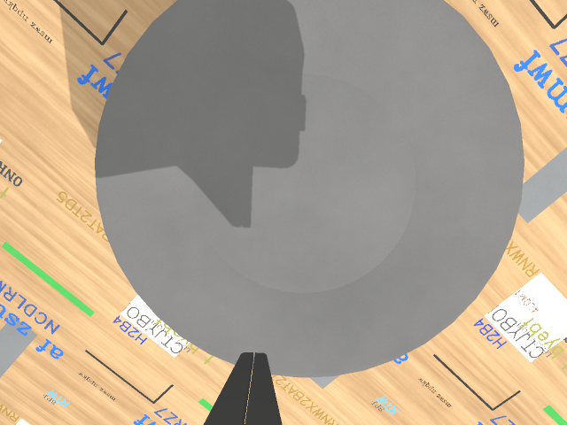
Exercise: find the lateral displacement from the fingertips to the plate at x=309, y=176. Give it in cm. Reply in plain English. Just about 2.5 centimeters right.
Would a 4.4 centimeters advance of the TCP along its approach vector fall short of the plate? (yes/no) yes
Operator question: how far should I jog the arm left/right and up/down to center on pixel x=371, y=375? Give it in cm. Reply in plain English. It needs 6.8 centimeters right and 6.9 centimeters down.
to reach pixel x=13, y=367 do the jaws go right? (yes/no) no
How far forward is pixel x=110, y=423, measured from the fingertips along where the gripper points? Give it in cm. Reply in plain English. About 7.9 centimeters.
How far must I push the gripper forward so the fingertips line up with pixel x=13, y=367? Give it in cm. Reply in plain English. About 8.1 centimeters along the axis.
